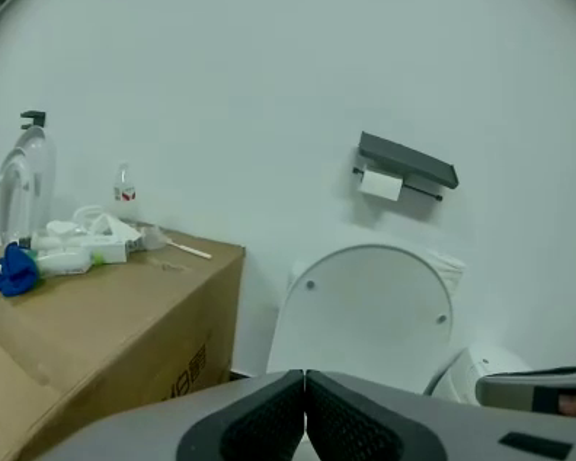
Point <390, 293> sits 14.6 in from the camera.
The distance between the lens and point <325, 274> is 15.4 in.
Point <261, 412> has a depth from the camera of 2.6 in.
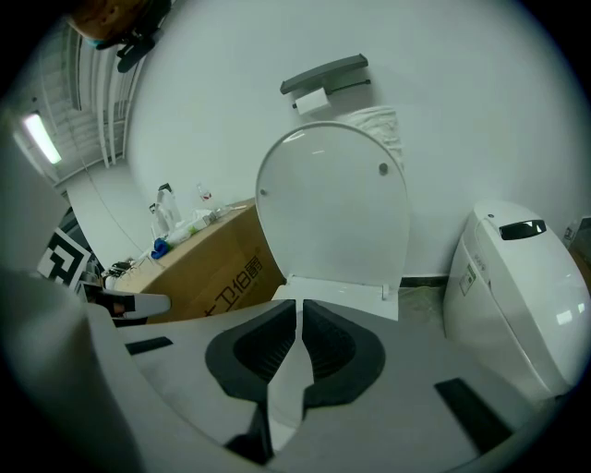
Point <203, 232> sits 20.4 in from the camera.
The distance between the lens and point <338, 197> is 10.6 in.
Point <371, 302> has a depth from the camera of 11.9 in.
